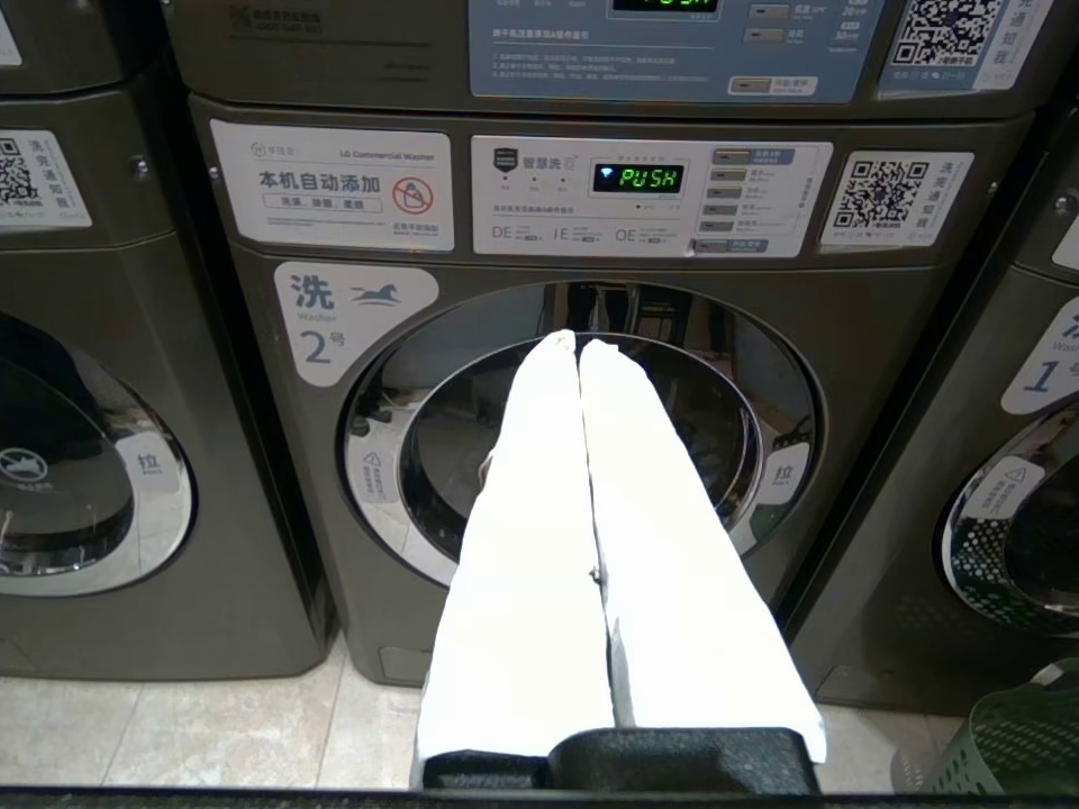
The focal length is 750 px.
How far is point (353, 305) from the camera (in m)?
0.68
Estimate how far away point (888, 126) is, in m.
0.56
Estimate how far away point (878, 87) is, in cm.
53.9
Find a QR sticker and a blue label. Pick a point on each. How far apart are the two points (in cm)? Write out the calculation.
QR sticker: at (941, 35), depth ≈ 51.5 cm
Blue label: at (706, 52), depth ≈ 51.5 cm
Difference in the image plane ≈ 16.5 cm
Depth difference = 51.5 - 51.5 = 0.0 cm
Straight-line distance = √(difference in the image plane² + depth difference²) = √(16.5² + 0.0²) = 16.5 cm
